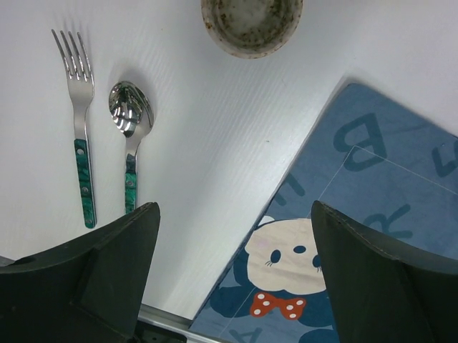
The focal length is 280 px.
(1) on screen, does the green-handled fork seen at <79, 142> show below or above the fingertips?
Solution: Above.
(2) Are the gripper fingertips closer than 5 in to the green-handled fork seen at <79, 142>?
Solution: No.
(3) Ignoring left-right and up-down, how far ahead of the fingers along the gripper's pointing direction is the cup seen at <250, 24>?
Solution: 6.5 in.
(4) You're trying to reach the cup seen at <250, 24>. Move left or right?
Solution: Right.
